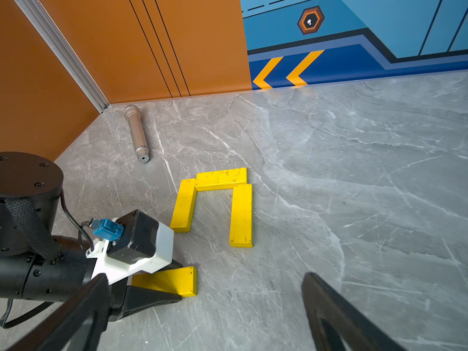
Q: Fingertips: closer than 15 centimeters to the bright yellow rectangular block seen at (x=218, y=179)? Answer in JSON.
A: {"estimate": false}
